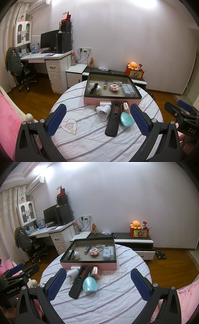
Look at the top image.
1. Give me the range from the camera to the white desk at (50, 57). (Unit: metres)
0.978 metres
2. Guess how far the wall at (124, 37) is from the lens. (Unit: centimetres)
118.7 centimetres
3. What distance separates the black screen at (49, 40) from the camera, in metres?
1.168 metres
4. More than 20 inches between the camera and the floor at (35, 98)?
Yes
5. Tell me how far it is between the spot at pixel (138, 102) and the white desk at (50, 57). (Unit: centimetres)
122.8 centimetres
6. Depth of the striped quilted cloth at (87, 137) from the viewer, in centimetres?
20.9 centimetres
